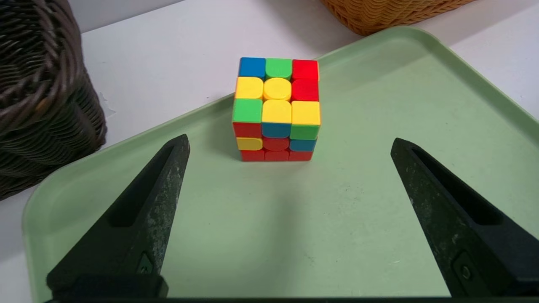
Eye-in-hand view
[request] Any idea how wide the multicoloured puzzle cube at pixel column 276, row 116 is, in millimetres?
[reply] 55
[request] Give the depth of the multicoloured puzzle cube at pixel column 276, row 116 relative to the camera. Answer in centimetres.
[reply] 17.1
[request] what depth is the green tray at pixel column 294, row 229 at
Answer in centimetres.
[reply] 19.2
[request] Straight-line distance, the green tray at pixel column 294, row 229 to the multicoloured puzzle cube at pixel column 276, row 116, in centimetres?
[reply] 8.2
